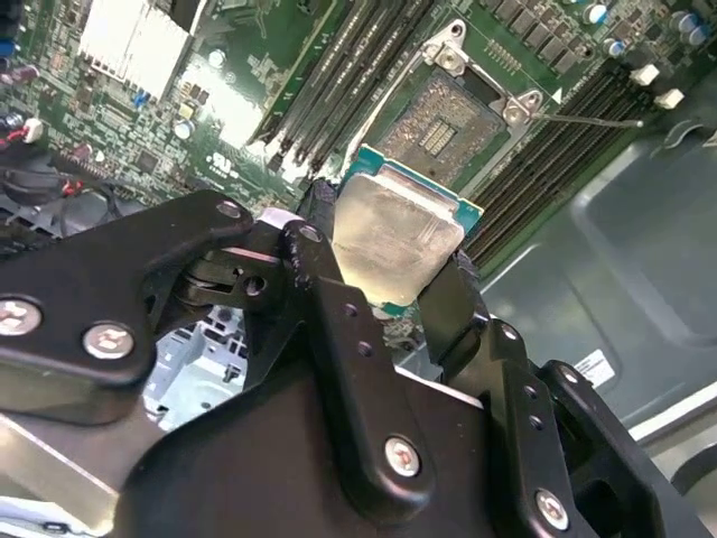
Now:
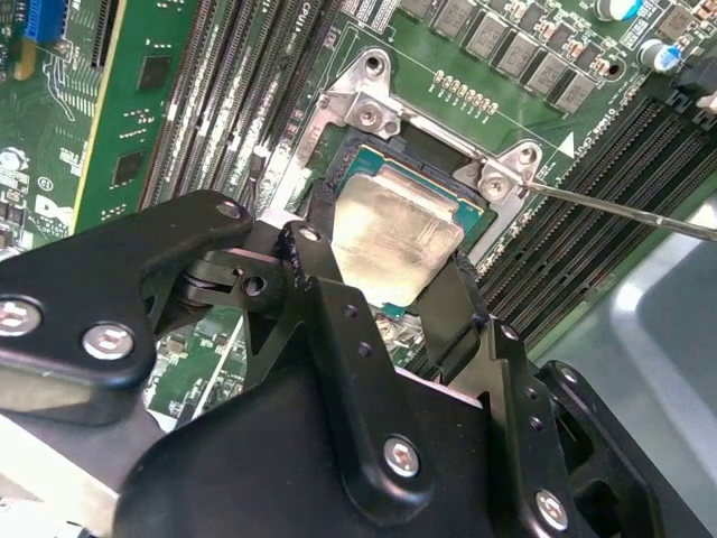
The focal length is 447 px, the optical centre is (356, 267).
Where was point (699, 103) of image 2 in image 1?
[630, 75]
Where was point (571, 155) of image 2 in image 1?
[559, 102]
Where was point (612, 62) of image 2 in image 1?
[587, 48]
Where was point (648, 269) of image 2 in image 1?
[595, 183]
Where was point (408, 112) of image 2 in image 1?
[471, 60]
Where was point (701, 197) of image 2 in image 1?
[629, 139]
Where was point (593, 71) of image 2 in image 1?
[576, 52]
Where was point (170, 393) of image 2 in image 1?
hidden
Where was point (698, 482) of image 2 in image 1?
[607, 280]
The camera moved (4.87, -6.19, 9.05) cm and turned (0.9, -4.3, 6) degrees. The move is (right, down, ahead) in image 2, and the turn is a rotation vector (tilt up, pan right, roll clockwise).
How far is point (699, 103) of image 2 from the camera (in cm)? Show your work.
Same point in image 1: (630, 75)
Lens distortion: small
Corrected for the turn = (630, 75) rotated by (-0.9, 4.3, -6) degrees = (653, 44)
Parallax in y = 44 − 103 = -59 px
Pixels from centre = 44 − 267 = -223 px
Depth = (focal length × move down − pixels from centre × move ahead) / parallax = (447 × (-6.19) − (-223) × 9.05) / (-59) = (-2766.93 − (-2018.15)) / (-59) = -748.78 / (-59) = 12.7 cm
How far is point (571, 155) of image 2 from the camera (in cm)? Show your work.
Same point in image 1: (559, 102)
Lens distortion: small
Corrected for the turn = (559, 102) rotated by (-0.9, 4.3, -6) degrees = (581, 81)
Parallax in y = 81 − 155 = -74 px
Pixels from centre = 81 − 267 = -186 px
Depth = (focal length × move down − pixels from centre × move ahead) / parallax = (447 × (-6.19) − (-186) × 9.05) / (-74) = (-2766.93 − (-1683.3)) / (-74) = -1083.63 / (-74) = 14.6 cm
